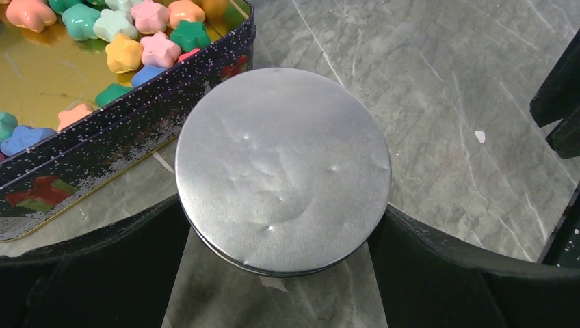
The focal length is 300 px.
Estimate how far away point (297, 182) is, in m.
0.105
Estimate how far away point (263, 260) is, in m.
0.095
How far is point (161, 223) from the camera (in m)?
0.114
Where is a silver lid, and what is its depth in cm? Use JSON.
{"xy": [282, 160], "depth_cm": 10.7}
